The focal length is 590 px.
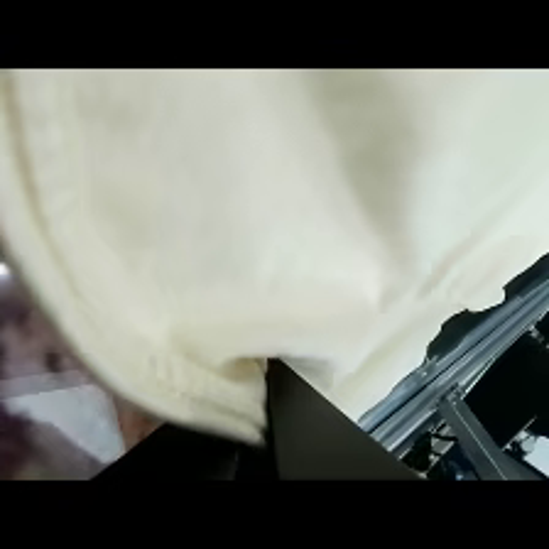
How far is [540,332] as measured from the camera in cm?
67.8

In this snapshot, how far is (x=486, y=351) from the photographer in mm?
595

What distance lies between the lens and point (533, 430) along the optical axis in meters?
0.656

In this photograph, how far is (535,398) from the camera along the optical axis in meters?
0.654

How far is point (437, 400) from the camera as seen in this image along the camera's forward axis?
57.3 cm

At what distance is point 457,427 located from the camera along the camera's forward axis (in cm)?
56.8
